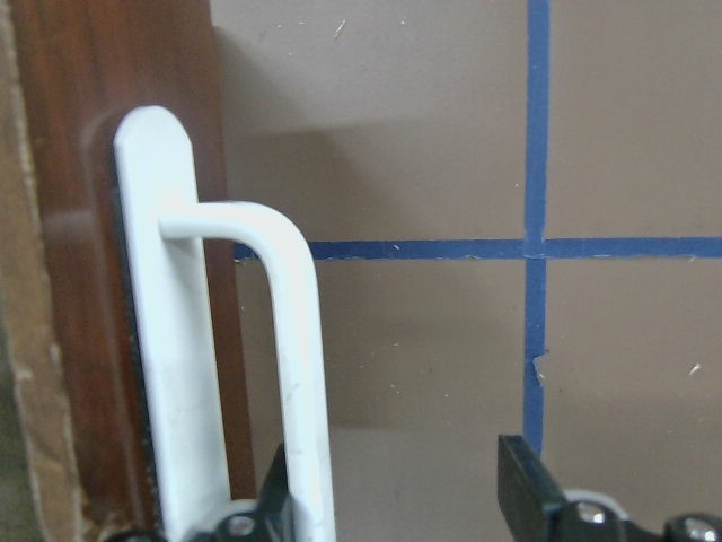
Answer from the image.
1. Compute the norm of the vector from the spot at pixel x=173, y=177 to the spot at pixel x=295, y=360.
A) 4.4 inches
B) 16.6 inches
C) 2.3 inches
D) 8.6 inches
C
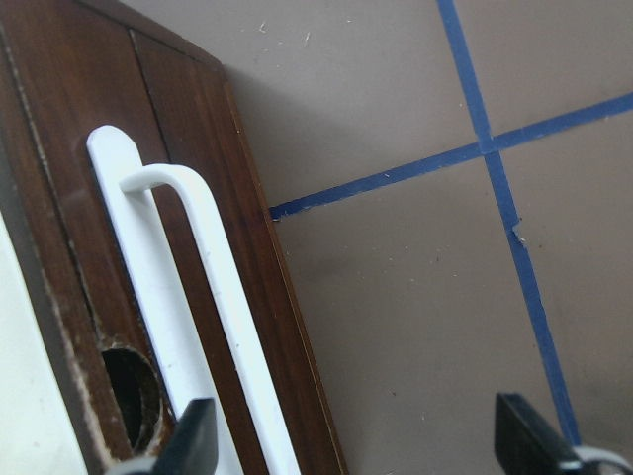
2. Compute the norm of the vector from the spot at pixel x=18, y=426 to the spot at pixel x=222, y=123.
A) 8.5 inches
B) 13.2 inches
A
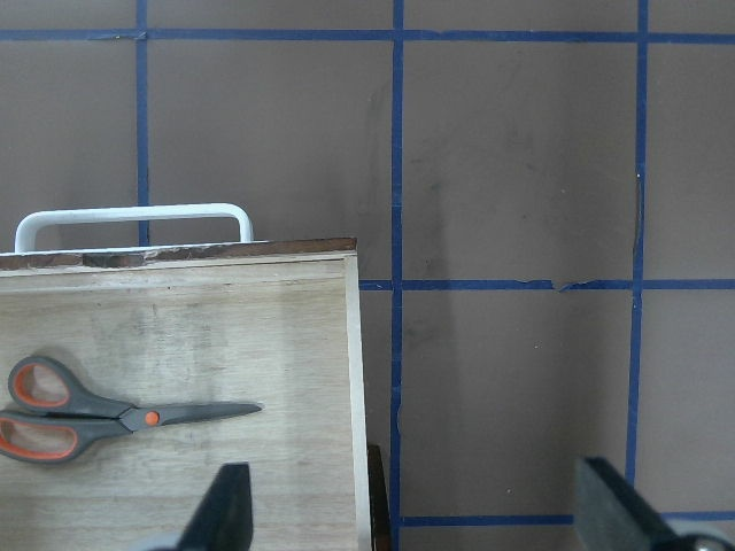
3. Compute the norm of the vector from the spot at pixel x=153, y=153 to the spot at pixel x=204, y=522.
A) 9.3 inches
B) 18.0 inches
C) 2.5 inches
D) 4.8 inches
B
